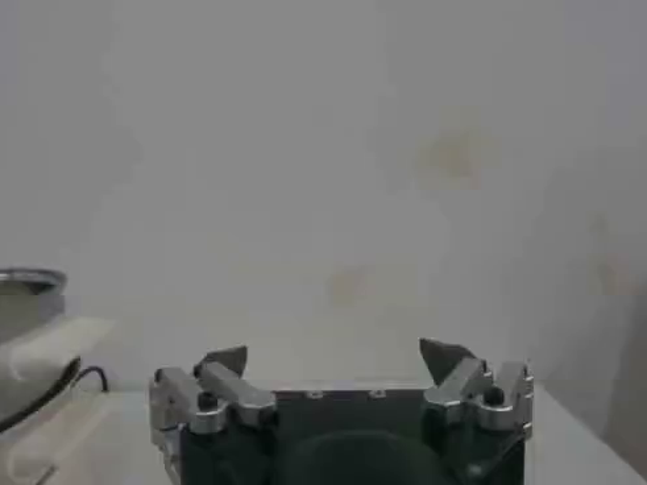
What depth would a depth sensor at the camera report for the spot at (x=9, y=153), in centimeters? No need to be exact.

57 centimetres

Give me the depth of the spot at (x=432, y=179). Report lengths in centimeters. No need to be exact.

58 centimetres

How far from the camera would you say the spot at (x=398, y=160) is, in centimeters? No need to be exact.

57 centimetres

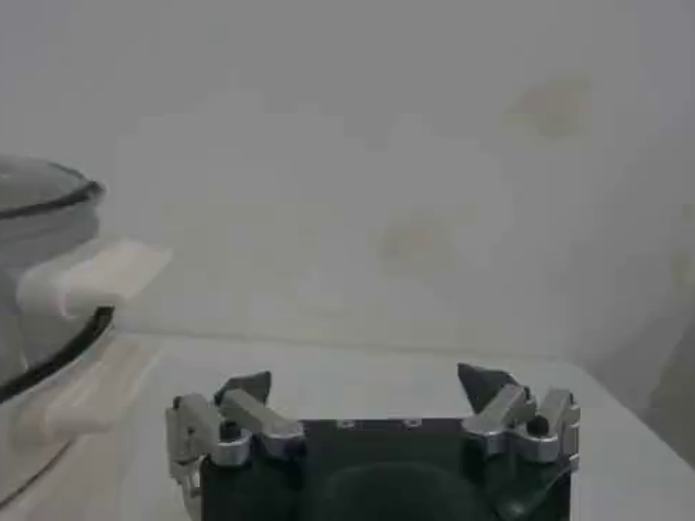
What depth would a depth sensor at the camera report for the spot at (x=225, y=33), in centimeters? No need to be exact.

48 centimetres

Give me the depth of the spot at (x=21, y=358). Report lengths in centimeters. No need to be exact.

20 centimetres

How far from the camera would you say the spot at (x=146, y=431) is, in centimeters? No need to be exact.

40 centimetres

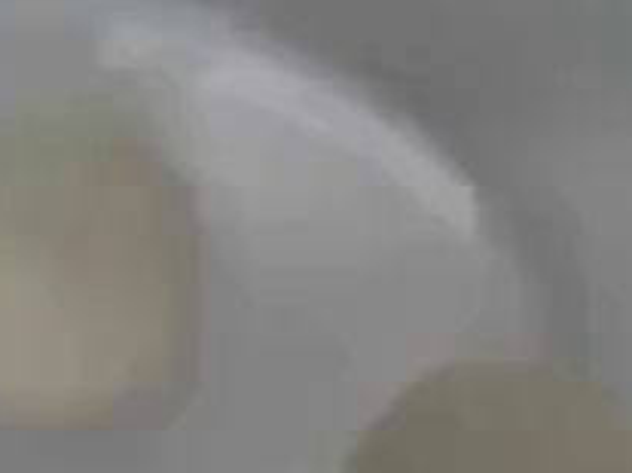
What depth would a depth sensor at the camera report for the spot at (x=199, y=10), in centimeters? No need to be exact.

33 centimetres

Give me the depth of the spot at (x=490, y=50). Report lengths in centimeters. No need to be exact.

34 centimetres

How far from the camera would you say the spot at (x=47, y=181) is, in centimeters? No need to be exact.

30 centimetres

